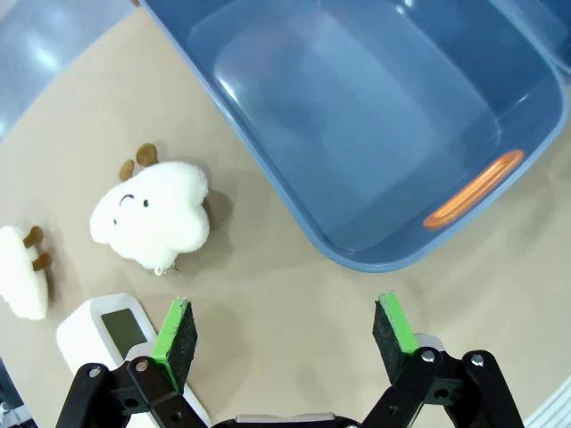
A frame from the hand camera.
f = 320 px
Input: Distance of the plush sheep near (152,214) from the lens?
[A] 2 centimeters
[B] 10 centimeters
[C] 21 centimeters
[D] 4 centimeters
Output: C
Input: Which one's further back, the spot at (378,154) or the white digital clock near (111,328)?
[A] the white digital clock near (111,328)
[B] the spot at (378,154)
Output: B
Input: Estimate the real-world distance between the white digital clock near (111,328) and the plush sheep near (152,214).
[A] 9 centimeters
[B] 3 centimeters
[C] 5 centimeters
[D] 16 centimeters
Output: A
Input: Find the depth of the spot at (392,85).
[A] 34 centimeters
[B] 17 centimeters
[C] 24 centimeters
[D] 12 centimeters
Output: C
Input: Is it more than 11 centimeters from the camera to the spot at (303,316)?
[A] No
[B] Yes
Output: B
Input: what is distance of the spot at (136,237) to the camera
[A] 12 centimeters
[B] 21 centimeters
Output: B
Input: Tell me how far it is between the spot at (367,355) and the spot at (146,128).
[A] 27 centimeters
[B] 50 centimeters
[C] 92 centimeters
Output: A
Input: nearer the camera? the spot at (111,390) or the spot at (146,128)
[A] the spot at (111,390)
[B] the spot at (146,128)
Output: A
